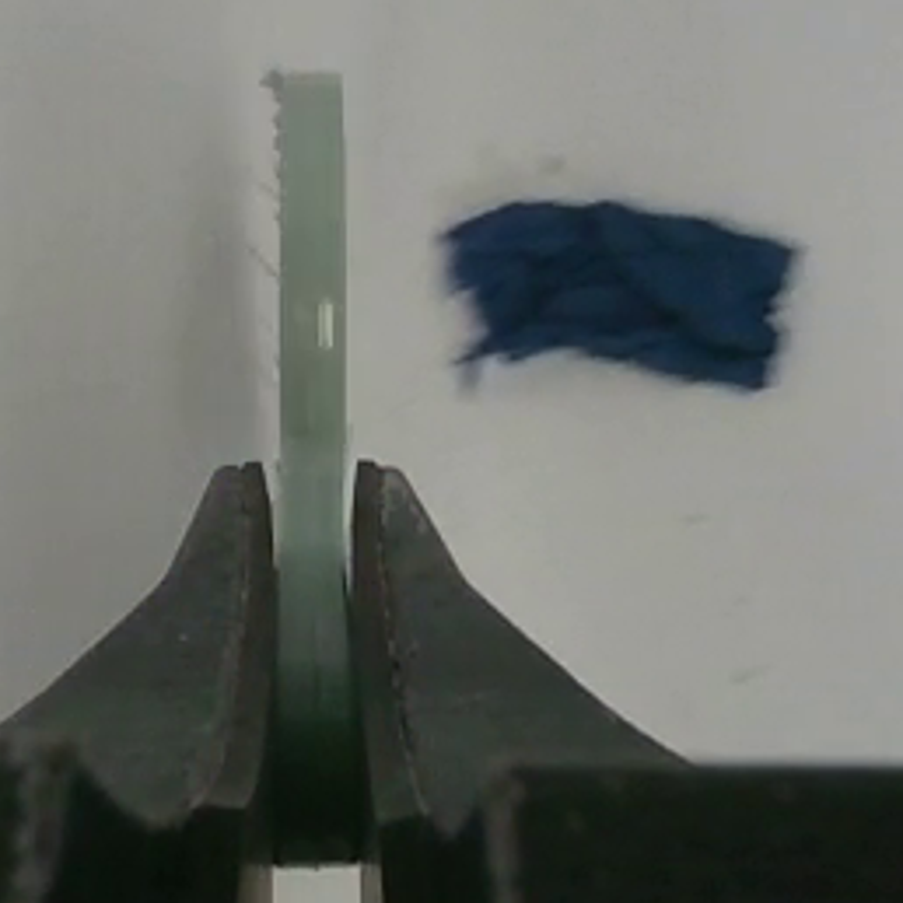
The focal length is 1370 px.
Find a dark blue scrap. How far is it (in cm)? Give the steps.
Location: (621, 288)
Edge pixels: (448, 289), (780, 298)
Size in the image = √((780 - 448)² + (298 - 289)²) = 332 px
Real size ≈ 10.5 cm
Distance = focal length · real size / size in the image = 1370 · 10.5 / 332 = 43.3 cm
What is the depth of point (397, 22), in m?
0.48
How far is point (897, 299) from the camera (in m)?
0.44
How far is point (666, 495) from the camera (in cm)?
42.5
